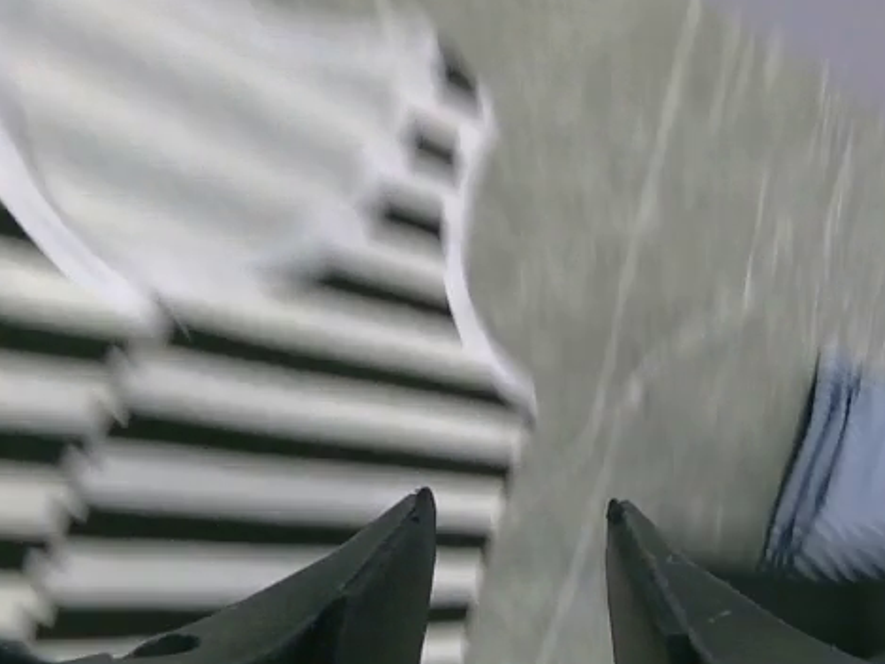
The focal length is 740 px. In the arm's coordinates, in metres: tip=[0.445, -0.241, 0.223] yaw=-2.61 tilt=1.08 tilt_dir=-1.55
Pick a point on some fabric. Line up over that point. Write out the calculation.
Fabric: pixel (150, 463)
Spot straight below the gripper: (203, 464)
Gap right in the picture ≈ -0.020 m
Gap up in the picture ≈ 0.001 m
Picture right, in the arm's axes = (cos(yaw), sin(yaw)) = (cos(-2.61), sin(-2.61)) = (-0.862, -0.507)
Picture up, in the arm's axes = (-sin(yaw), cos(yaw)) = (0.507, -0.862)
Move = gap right × picture right + gap up × picture up = -0.020 × (-0.862, -0.507) + 0.001 × (0.507, -0.862) = (0.018, 0.009) m
Goal = tip + move = (0.445, -0.241) + (0.018, 0.009) = (0.463, -0.232) m
Length of the move = √(0.018² + 0.009²) = 0.02012 m
Lined up to begin with (within 0.02 m)? 0.02012 ≥ 0.02, so no
